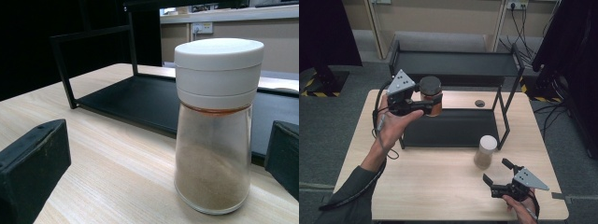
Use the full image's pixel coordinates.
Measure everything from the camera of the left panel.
Input: Looking from the camera, how much further away is the standing shaker near (215, 126) than pixel (43, 153) (cm)? Roughly is fine.
Output: The standing shaker near (215, 126) sits 6 cm further back.
Input: Is pixel (196, 9) or is pixel (51, 162) the farther one from the camera?
Output: Probably pixel (196, 9).
Input: How far is the standing shaker near (215, 126) located from pixel (51, 162) (cm)? Roughly is fine.
Output: That's roughly 10 cm.
Input: distance from camera to pixel (246, 117) (cm)? Roughly is fine.
Output: Roughly 14 cm.
Input: Say whether pixel (205, 175) sits closer to the lens than pixel (160, 80) does.
Output: yes
Input: Give me the depth of pixel (150, 34). In cm, please. Roughly is fine.
Output: 149 cm or so.
